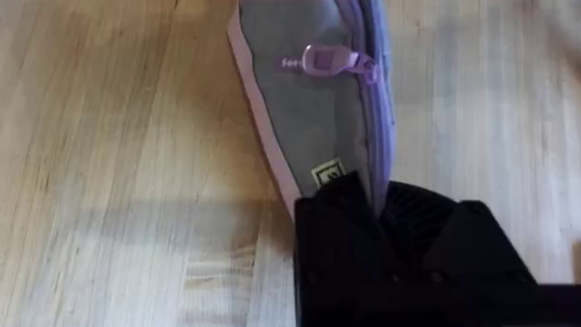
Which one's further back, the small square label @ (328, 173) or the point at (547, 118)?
The point at (547, 118)
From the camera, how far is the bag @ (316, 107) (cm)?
19.8 cm
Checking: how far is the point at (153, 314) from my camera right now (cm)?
22.4 cm
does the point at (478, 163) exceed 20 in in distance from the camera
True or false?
False
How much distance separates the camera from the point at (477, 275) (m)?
0.122 m
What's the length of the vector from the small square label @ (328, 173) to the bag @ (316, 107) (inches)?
1.5 in
